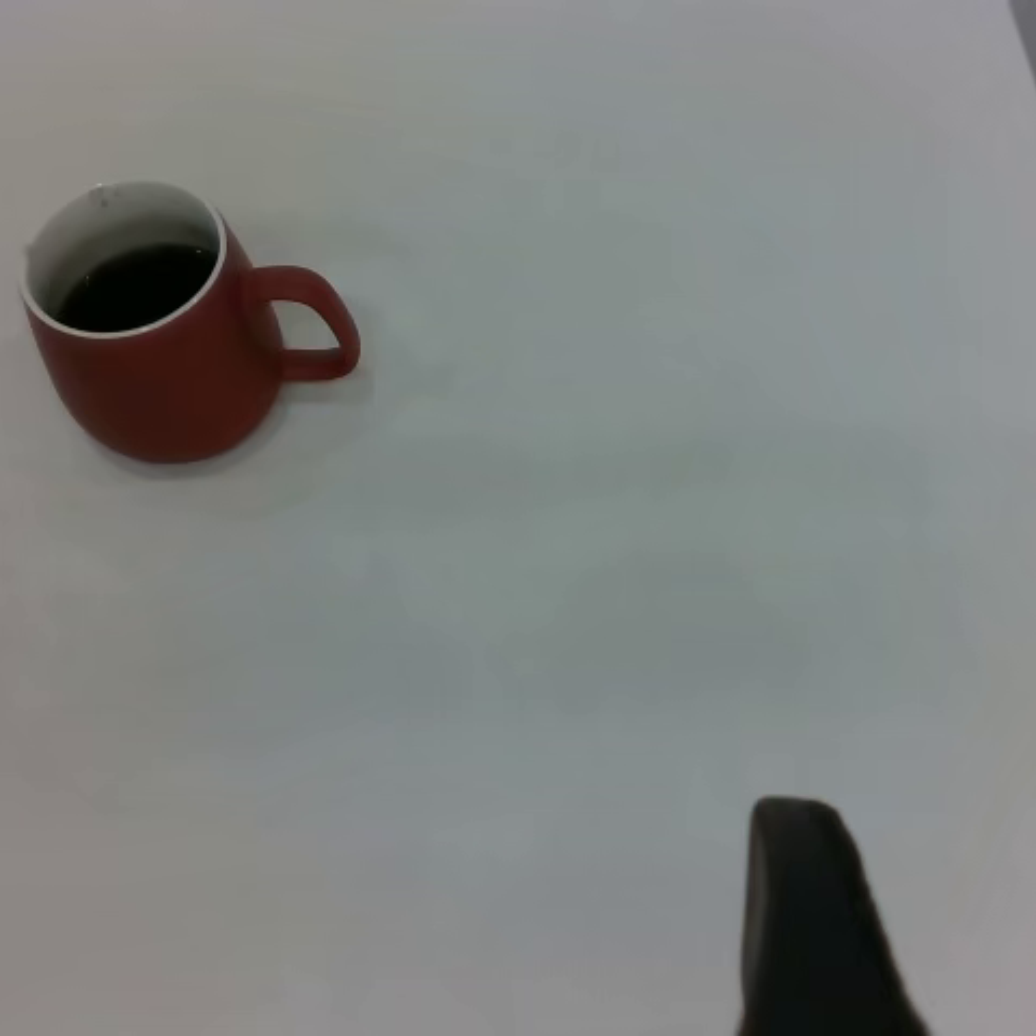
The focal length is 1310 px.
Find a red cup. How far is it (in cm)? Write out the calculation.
Location: (162, 346)
Edge pixels: (96, 188), (254, 430)
Apparent span = sqrt((254 - 96)**2 + (430 - 188)**2) = 289 px
Actual span ~ 11.6 cm
Depth = focal length * actual span / apparent span = 1310 * 11.6 / 289 = 52.6 cm
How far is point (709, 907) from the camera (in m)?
0.464
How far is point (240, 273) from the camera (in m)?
0.528
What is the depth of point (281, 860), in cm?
47.5
